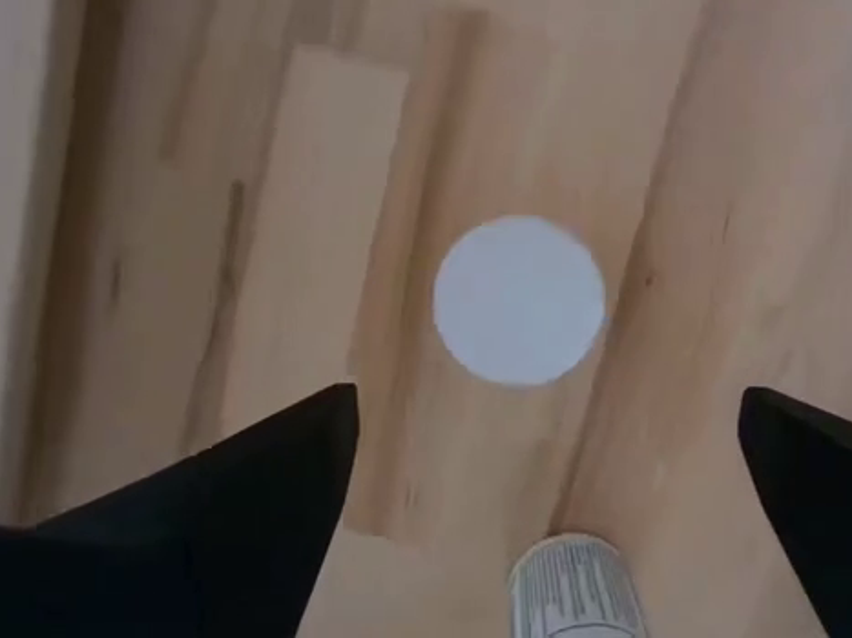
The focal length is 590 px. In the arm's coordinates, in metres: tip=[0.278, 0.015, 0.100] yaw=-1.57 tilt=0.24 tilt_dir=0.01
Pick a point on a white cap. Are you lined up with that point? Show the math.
White cap: pixel (519, 299)
Spot straight below the gripper: (547, 368)
Offset right in the picture ~ -0.007 m
Offset up in the picture ~ 0.019 m
Picture right, in the arm's axes = (cos(yaw), sin(yaw)) = (cos(-1.57), sin(-1.57)) = (0.001, -1.000)
Picture up, in the arm's axes = (-sin(yaw), cos(yaw)) = (1.000, 0.001)
Move = offset right * picture right + offset up * picture up = -0.007 * (0.001, -1.000) + 0.019 * (1.000, 0.001) = (0.019, 0.007) m
Goal = tip + move = (0.278, 0.015) + (0.019, 0.007) = (0.297, 0.022) m
Length of the move = sqrt(0.019**2 + 0.007**2) = 0.02025 m
Lined up (within 0.02 m)? 0.02025 >= 0.02, so no
